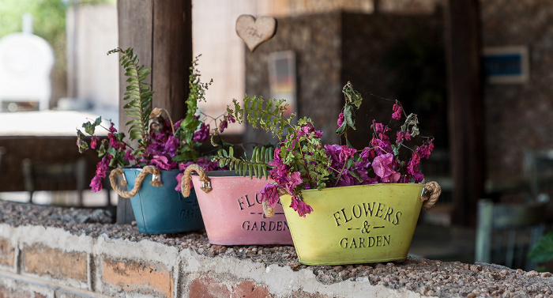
Query: Measured side to side, is the heart-shaped wood ornament @ (255,29) larger than 0.6 feet? (Y/N)
Result: N
Query: Range to the pink metal planter @ (235,209)?
Result: 5.6 feet
Query: Let me know the depth of the heart-shaped wood ornament @ (255,29).
Result: 6.5 feet
Query: Not the pixel distance, the real one: how far is the teal metal planter @ (163,205) from the pink metal planter @ (235,209)?
Result: 0.7 feet
